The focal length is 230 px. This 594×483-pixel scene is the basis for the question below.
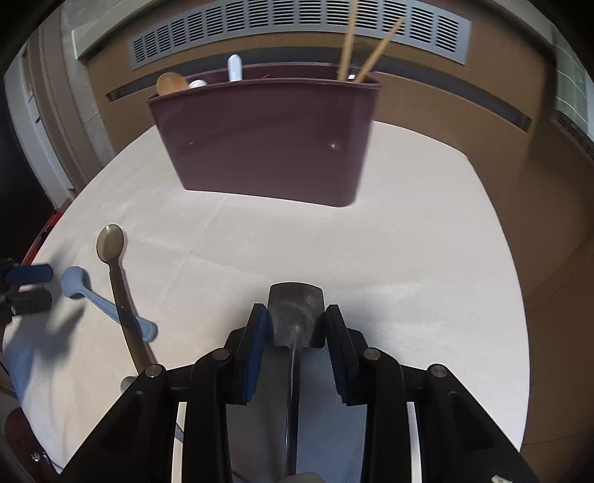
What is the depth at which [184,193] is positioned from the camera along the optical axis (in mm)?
209

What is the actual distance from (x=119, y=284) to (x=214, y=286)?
0.089 meters

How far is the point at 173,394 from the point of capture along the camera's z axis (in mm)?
63

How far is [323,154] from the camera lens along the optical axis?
0.488 feet

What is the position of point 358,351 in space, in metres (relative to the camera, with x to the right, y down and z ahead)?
(0.026, 0.040, 0.084)

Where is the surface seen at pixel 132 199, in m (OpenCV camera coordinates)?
(-0.188, -0.061, 0.211)

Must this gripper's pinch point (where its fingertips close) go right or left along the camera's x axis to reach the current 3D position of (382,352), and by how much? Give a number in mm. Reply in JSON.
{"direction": "right", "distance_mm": 33}

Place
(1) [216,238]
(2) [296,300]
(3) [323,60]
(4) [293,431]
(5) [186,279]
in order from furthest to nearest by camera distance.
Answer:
(3) [323,60]
(1) [216,238]
(5) [186,279]
(2) [296,300]
(4) [293,431]

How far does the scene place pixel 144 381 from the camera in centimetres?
5.7

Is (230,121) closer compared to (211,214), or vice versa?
(230,121)

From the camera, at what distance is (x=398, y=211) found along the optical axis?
0.184m

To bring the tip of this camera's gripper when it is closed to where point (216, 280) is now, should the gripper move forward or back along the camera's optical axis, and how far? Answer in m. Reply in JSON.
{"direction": "forward", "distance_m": 0.020}

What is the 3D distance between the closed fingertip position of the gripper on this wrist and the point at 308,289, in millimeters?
17

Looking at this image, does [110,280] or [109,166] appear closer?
[110,280]

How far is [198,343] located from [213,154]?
5.68 inches

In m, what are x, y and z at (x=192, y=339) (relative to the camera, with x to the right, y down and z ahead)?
(-0.064, 0.054, 0.125)

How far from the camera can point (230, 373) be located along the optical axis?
2.82 inches

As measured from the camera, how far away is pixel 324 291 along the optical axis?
143 millimetres

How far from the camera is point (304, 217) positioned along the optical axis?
182 millimetres

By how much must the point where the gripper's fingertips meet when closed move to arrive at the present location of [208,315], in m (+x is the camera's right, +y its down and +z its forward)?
(-0.056, 0.004, 0.005)

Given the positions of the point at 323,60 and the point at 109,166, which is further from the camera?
the point at 109,166

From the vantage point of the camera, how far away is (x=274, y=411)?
10.1cm

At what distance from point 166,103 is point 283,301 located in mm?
172

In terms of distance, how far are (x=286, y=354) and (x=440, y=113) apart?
0.365 metres

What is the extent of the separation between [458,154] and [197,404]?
39.6 centimetres

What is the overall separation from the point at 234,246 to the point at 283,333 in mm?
79

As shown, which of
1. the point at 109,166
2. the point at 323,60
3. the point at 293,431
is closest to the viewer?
the point at 293,431
